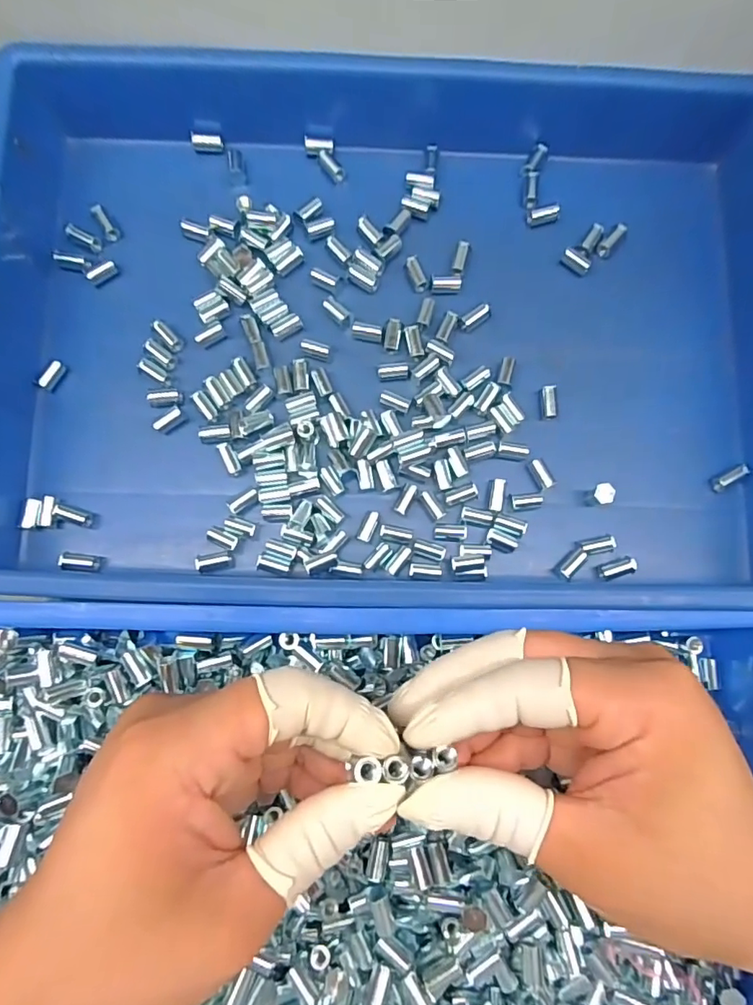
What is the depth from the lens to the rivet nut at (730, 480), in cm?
28.9
